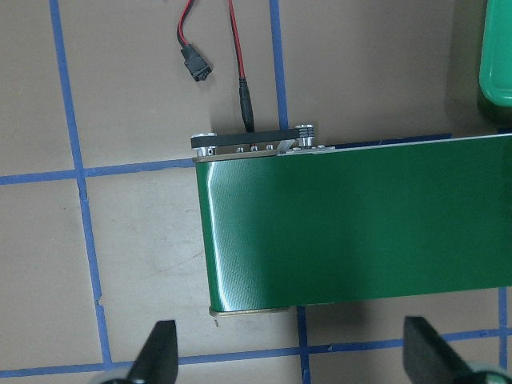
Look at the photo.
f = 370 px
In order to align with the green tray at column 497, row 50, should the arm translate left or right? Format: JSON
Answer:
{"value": "right"}
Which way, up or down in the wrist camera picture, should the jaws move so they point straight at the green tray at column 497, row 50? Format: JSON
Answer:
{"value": "up"}
